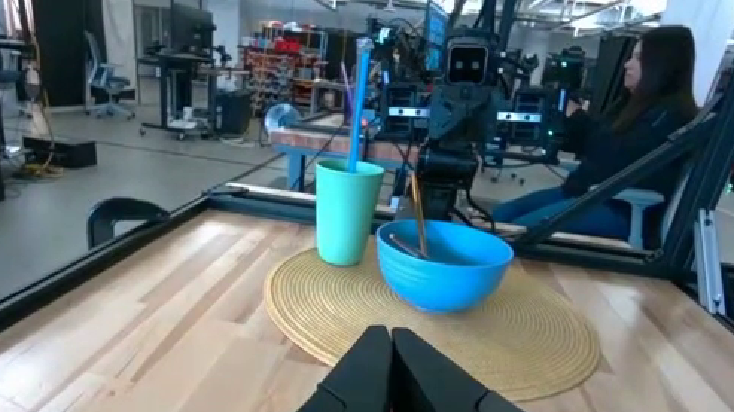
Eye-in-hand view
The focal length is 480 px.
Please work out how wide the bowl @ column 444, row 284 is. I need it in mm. 128
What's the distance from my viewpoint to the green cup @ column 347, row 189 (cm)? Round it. 57
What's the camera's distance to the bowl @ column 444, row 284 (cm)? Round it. 47
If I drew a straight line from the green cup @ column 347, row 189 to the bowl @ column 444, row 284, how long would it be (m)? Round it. 0.18
